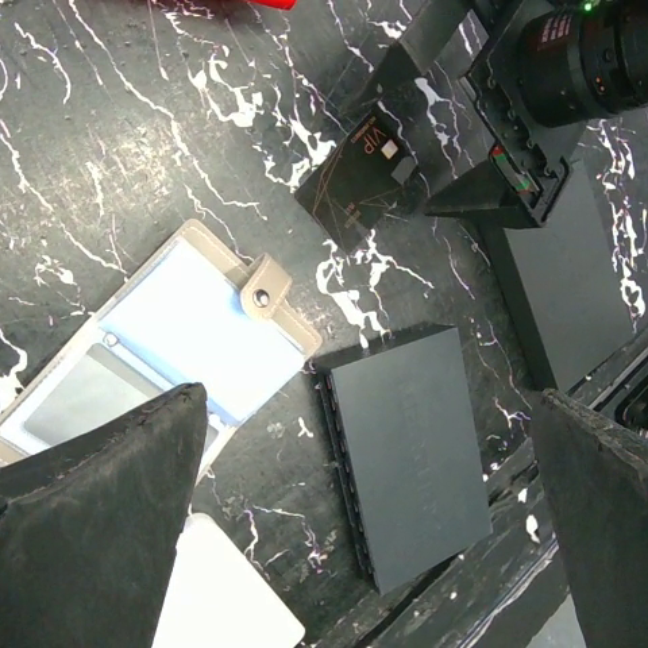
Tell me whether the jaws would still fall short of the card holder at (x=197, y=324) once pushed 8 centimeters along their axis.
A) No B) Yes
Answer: B
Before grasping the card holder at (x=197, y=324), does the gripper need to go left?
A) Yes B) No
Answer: A
